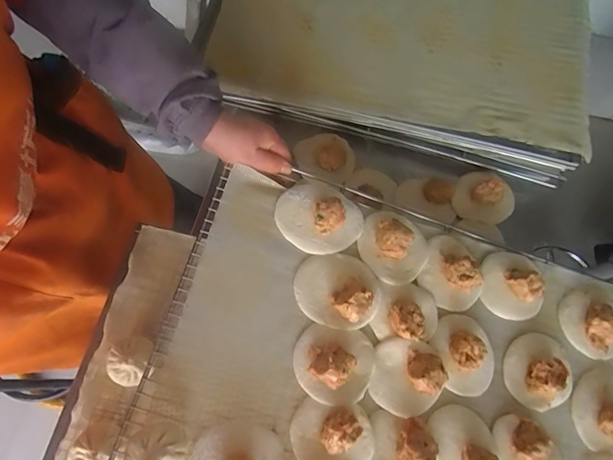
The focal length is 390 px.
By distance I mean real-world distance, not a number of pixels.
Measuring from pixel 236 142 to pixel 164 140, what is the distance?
1136mm

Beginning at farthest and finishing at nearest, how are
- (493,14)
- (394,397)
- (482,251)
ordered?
(493,14) → (482,251) → (394,397)

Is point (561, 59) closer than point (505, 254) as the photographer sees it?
No

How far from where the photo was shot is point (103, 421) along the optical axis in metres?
0.454

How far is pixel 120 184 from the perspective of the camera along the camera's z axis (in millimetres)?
545

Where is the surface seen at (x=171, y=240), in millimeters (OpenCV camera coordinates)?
(-183, 14, 522)

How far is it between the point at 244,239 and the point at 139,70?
8.28 inches

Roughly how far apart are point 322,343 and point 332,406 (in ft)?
0.219

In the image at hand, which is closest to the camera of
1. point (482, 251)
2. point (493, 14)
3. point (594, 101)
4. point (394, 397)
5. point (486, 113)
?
point (394, 397)

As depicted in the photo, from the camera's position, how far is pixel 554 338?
49.5 centimetres

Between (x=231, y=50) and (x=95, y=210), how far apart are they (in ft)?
1.677

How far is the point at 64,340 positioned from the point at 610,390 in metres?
0.753

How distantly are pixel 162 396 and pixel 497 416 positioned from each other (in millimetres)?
383

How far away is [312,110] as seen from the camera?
593mm

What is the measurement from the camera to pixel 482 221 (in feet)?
1.880

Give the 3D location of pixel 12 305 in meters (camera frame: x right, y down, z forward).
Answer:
(-0.316, 0.081, 0.416)

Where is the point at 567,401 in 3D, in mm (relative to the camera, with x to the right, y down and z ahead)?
(319, 209, 472)

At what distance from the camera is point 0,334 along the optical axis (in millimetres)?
445

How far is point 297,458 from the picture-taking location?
401mm

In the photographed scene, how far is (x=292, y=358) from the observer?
432 millimetres

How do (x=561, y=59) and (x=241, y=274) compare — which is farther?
(x=561, y=59)

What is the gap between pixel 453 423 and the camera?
43.9 cm

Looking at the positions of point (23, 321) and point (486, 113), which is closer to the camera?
point (23, 321)
